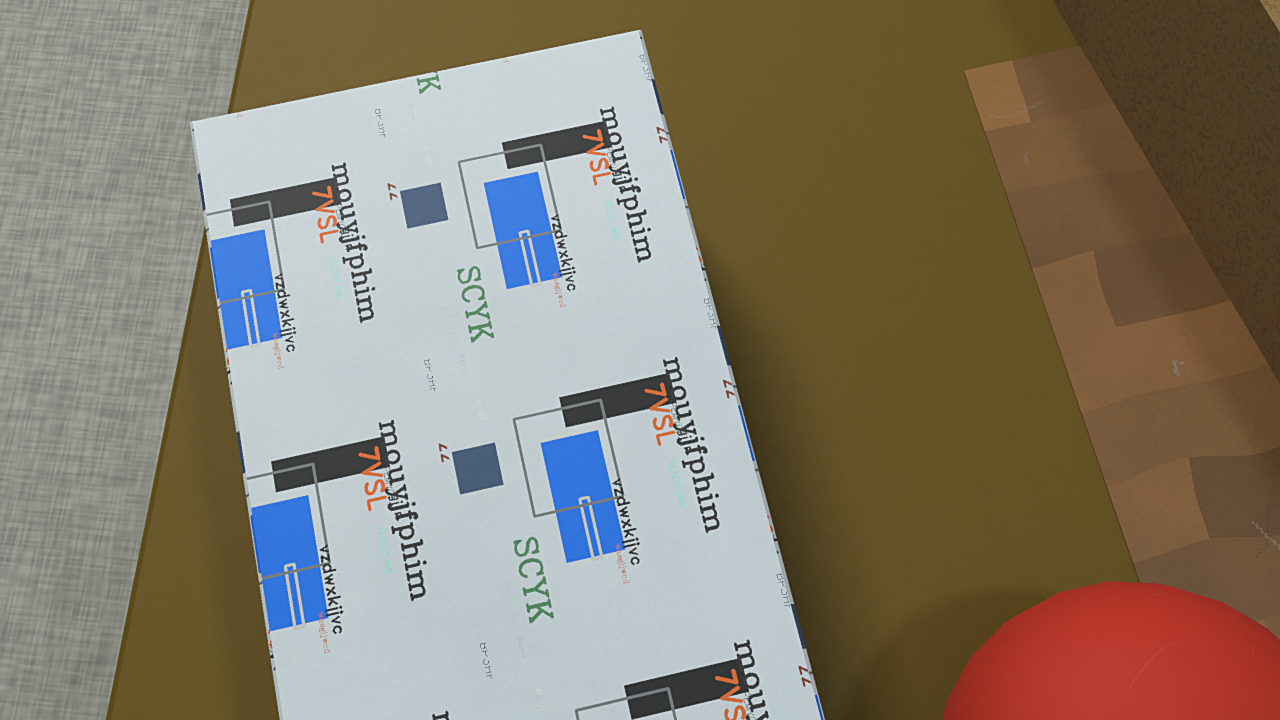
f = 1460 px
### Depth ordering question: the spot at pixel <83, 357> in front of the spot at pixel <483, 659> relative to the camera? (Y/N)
N.

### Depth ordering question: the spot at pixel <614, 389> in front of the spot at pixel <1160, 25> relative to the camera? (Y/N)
Y.

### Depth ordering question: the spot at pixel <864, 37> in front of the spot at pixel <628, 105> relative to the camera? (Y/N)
N.

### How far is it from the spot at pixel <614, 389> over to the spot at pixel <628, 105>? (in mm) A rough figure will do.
64 mm.

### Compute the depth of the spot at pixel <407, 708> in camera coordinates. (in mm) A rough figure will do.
276 mm.

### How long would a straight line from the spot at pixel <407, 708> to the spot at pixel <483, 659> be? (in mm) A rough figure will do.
17 mm.

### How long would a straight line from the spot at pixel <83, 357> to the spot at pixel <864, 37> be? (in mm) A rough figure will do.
1137 mm.

